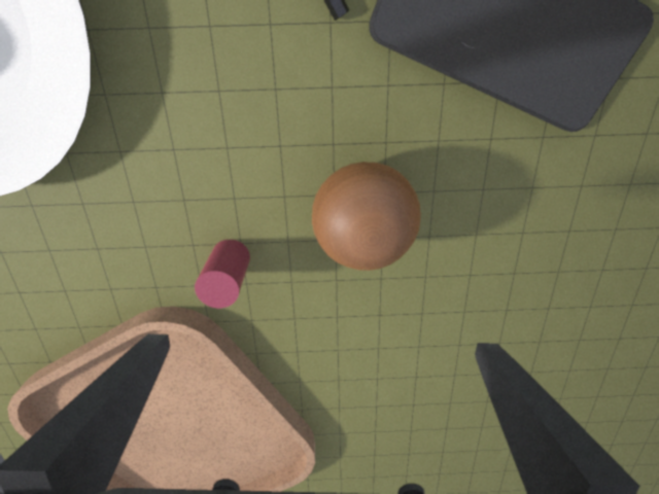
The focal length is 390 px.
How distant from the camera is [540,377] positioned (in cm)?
35.2

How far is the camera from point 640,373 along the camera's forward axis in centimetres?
35.4

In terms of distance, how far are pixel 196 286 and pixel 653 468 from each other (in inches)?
20.02

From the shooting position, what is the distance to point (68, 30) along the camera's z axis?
0.673ft

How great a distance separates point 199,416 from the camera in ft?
1.172

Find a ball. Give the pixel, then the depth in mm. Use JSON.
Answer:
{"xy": [366, 215], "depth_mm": 209}

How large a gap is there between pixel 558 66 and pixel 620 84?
0.049 meters

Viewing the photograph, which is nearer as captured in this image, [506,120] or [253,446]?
[506,120]

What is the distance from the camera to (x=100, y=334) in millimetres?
317

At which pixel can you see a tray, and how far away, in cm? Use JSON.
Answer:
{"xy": [183, 409], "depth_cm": 35.3}

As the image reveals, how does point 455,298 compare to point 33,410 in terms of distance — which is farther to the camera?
point 33,410

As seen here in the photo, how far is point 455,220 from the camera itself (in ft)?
0.923

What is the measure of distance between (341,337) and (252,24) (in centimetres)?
23.3

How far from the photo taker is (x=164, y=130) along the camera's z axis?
248mm

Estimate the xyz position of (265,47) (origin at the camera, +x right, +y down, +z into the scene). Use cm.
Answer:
(-3.8, -11.7, 22.9)

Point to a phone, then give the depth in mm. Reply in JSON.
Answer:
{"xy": [521, 48], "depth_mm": 226}

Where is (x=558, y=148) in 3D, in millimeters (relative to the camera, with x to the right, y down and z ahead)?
(153, -66, 260)

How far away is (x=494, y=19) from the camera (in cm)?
21.8

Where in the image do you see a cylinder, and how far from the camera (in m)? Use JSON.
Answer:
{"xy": [222, 274], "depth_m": 0.242}

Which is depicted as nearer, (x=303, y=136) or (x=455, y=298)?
(x=303, y=136)

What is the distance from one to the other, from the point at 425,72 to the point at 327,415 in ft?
0.983
